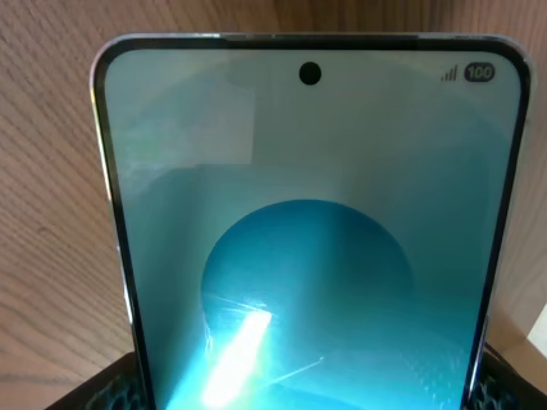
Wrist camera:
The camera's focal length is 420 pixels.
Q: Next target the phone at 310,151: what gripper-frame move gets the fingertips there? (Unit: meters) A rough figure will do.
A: 0.00 m to the right, 0.05 m up, 0.00 m back
